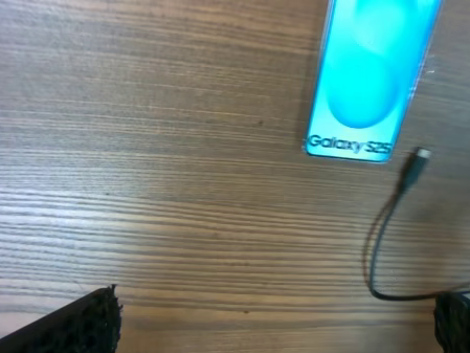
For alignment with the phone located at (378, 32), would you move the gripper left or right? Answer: right
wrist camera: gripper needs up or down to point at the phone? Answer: up
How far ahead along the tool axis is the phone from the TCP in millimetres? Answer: 169 mm
